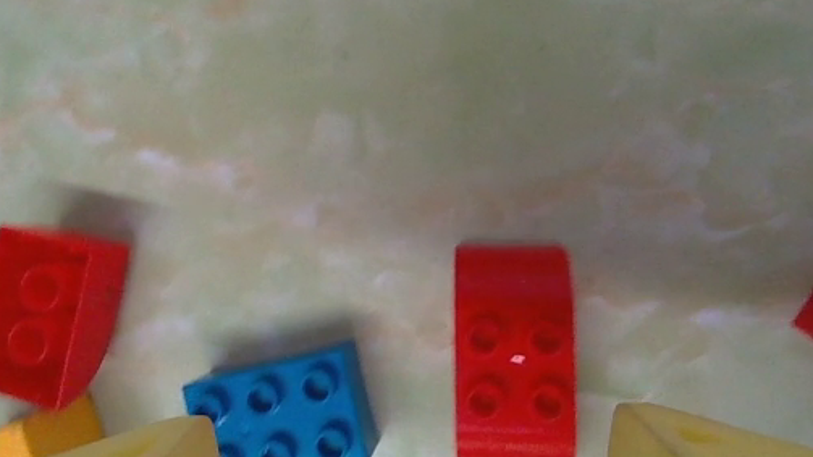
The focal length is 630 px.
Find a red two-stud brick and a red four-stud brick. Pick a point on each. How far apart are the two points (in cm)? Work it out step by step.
Red two-stud brick: pixel (44, 309), depth ~ 18.2 cm
Red four-stud brick: pixel (516, 354), depth ~ 16.5 cm
Offset across the image ~ 13.4 cm
Depth offset = 18.2 - 16.5 = 1.7 cm
Distance = sqrt(offset across the image**2 + depth offset**2) = sqrt(13.4**2 + 1.7**2) = 13.5 cm
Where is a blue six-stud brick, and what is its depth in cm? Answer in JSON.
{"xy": [280, 410], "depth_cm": 17.3}
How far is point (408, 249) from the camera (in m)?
0.191
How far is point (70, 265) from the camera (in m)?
0.183
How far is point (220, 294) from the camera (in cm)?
19.7
